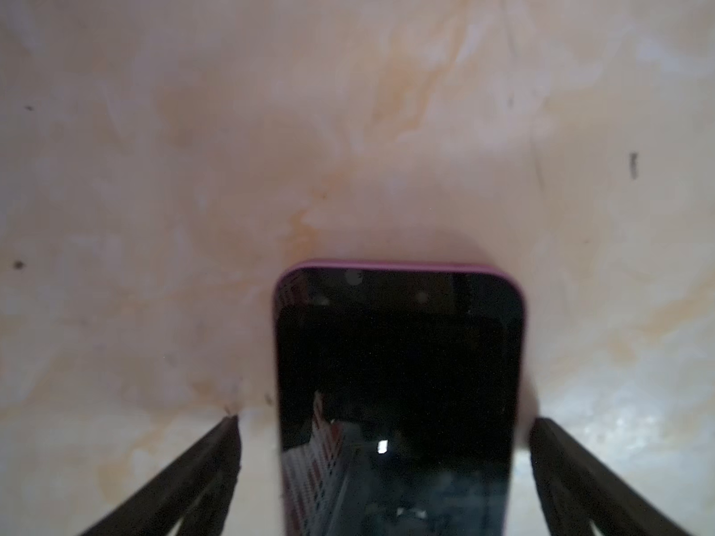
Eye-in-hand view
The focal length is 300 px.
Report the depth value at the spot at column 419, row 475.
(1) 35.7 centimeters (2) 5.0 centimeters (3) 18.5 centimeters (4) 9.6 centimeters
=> (4) 9.6 centimeters
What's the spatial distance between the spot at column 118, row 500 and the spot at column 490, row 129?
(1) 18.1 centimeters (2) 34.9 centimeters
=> (1) 18.1 centimeters
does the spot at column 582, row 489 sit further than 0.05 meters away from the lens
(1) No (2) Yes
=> (2) Yes
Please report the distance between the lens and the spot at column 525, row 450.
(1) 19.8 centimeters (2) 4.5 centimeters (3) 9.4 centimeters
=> (3) 9.4 centimeters
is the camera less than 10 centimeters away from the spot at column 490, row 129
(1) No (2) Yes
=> (2) Yes
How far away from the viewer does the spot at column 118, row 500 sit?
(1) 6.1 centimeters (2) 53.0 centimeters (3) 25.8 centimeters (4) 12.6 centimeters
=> (4) 12.6 centimeters
